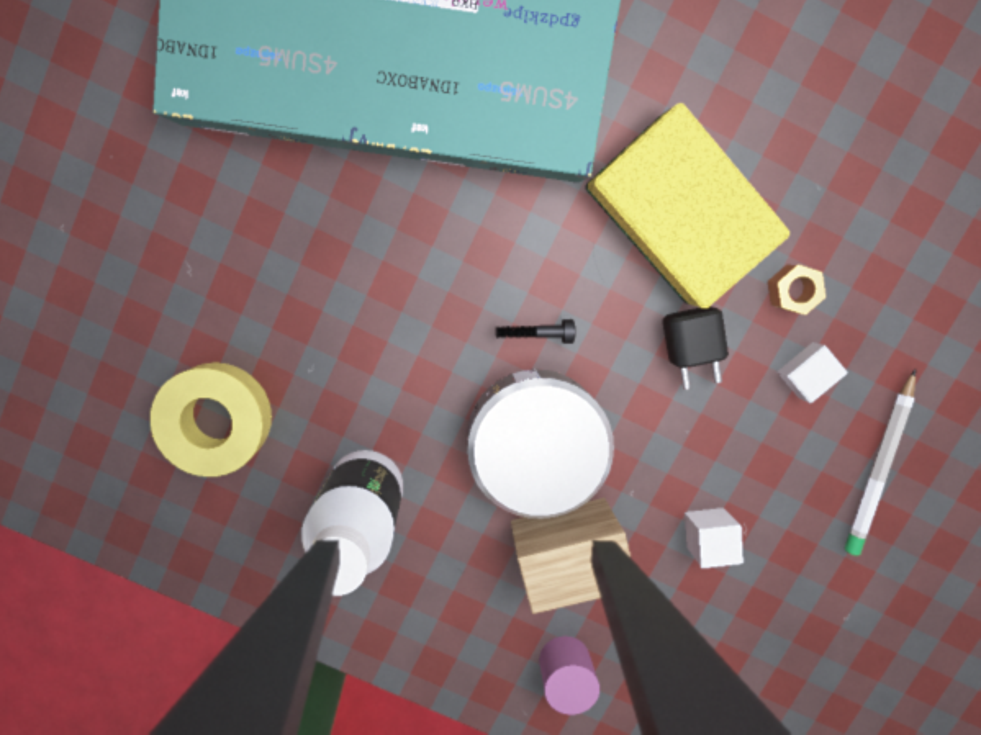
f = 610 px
Am I supposed to move up or down in my camera frame to point at the box seen at 388,54?
Up.

How far should you strafe to line up with the roll of tape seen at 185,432, in cm?
16.6 centimetres left.

How far forward, along the gripper's axis, is the roll of tape from the tips of the jaws, in cm?
24.1 centimetres.

Which direction and how far sideways to align the fingertips with the can, in cm?
4.6 centimetres right.

To aim straight at the block seen at 564,554, how far up or down in the gripper's frame should the gripper travel, in cm?
15.7 centimetres down.

How far do the arm's fingertips sit from the bottle, in cm?
21.5 centimetres.

Is 60 centimetres more than the distance from the fingertips to the spot at 420,28?
Yep.

